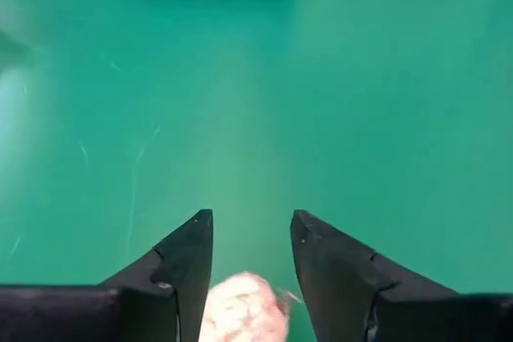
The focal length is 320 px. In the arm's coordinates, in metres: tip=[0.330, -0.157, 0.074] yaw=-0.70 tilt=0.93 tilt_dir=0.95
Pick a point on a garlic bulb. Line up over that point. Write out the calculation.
Garlic bulb: at (237, 310)
Where the gripper would land: (248, 281)
Offset right in the picture ~ -0.005 m
Offset up in the picture ~ -0.020 m
Picture right, in the arm's axes = (cos(yaw), sin(yaw)) = (cos(-0.70), sin(-0.70)) = (0.765, -0.644)
Picture up, in the arm's axes = (-sin(yaw), cos(yaw)) = (0.644, 0.765)
Move = offset right * picture right + offset up * picture up = -0.005 * (0.765, -0.644) + (-0.020) * (0.644, 0.765) = (-0.017, -0.012) m
New position = tip + move = (0.330, -0.157) + (-0.017, -0.012) = (0.313, -0.169) m
Length of the move = sqrt((-0.017)**2 + (-0.012)**2) = 0.021 m
Already lined up (within 0.02 m)? 0.021 >= 0.02, so no
